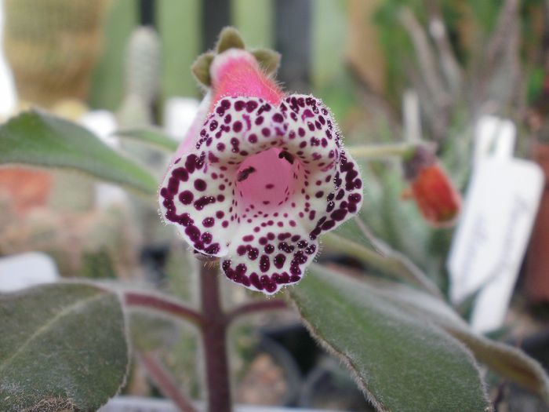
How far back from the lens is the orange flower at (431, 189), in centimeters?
~16.5 centimeters
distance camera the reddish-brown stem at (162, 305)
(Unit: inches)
~5.6 inches
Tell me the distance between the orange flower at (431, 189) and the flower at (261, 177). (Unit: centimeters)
~6.1 centimeters
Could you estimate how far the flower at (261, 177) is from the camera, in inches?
~4.4 inches
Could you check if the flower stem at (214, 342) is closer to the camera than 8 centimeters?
No
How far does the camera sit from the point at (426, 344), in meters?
~0.122 meters
